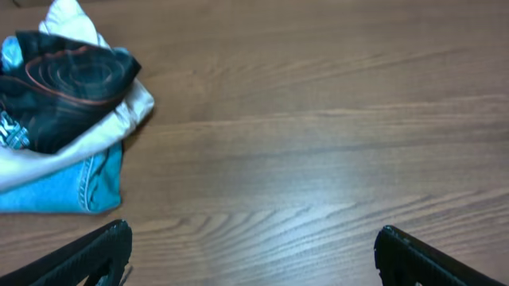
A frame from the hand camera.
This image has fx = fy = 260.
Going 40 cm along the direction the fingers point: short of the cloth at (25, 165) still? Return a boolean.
False
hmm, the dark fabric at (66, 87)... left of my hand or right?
Easy: left.
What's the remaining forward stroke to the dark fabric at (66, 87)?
Roughly 25.6 cm.
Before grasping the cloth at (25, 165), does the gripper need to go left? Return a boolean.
True
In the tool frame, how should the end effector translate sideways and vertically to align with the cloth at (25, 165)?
Move 30.1 cm to the left and 10.1 cm down.
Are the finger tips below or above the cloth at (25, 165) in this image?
In the image, the finger tips are below the cloth at (25, 165).
